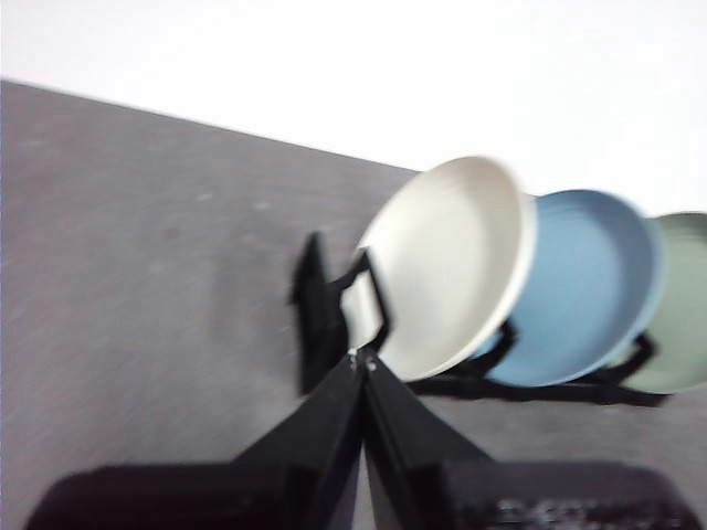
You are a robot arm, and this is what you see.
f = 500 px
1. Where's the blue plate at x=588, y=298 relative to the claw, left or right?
Right, that's it.
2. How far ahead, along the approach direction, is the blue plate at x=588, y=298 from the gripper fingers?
Roughly 295 mm.
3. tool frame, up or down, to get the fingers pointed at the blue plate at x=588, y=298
You'd move down.
